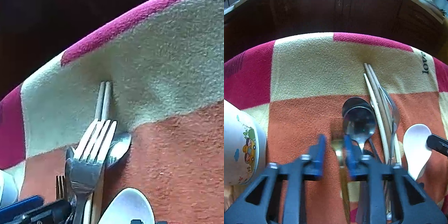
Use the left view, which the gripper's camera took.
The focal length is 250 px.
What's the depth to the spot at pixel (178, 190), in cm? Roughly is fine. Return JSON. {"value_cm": 14}
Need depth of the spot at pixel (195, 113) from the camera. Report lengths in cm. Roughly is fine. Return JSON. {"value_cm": 16}
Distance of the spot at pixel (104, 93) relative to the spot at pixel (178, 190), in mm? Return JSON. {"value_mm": 112}
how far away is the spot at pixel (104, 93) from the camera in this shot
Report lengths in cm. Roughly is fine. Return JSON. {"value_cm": 22}
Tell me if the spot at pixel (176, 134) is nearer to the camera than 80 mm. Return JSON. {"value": false}
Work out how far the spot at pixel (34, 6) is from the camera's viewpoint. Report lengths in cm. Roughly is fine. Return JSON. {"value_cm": 101}
